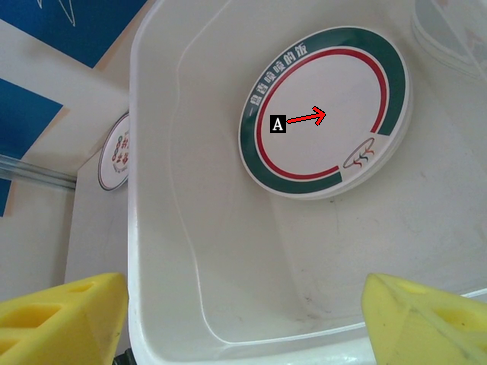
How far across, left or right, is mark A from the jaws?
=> 7.9 cm right
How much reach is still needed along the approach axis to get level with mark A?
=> 23.5 cm
